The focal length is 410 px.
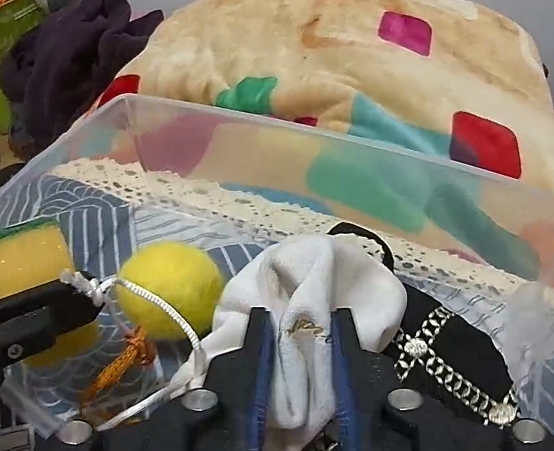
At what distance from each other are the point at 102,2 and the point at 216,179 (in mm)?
638

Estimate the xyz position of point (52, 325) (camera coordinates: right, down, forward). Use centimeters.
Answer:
(-6.4, 2.8, 10.1)

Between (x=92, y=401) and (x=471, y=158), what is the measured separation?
16.14 inches

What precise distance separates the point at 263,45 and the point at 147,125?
0.402 m

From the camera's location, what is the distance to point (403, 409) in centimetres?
7.2

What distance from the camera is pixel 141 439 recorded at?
0.229ft

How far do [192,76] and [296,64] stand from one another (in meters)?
0.149

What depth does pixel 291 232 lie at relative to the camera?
236 mm

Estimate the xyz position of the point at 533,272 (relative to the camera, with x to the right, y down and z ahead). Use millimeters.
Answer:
(128, 24, 175)

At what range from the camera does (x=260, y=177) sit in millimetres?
244

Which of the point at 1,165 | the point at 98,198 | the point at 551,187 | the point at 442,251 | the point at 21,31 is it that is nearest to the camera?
the point at 442,251

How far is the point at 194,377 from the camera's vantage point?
0.366ft

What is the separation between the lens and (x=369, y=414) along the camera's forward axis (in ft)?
0.247

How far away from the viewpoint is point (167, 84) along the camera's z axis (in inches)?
21.57

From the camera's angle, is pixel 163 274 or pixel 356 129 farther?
pixel 356 129

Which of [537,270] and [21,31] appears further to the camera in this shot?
[21,31]

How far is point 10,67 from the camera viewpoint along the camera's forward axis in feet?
2.311

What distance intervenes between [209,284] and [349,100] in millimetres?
316

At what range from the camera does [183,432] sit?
0.068m

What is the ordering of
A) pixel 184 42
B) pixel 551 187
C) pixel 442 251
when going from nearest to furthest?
pixel 442 251 < pixel 551 187 < pixel 184 42

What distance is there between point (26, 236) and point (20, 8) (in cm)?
160.0

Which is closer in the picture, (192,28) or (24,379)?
(24,379)

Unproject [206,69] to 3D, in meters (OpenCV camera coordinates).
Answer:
(-0.105, -0.227, 0.559)
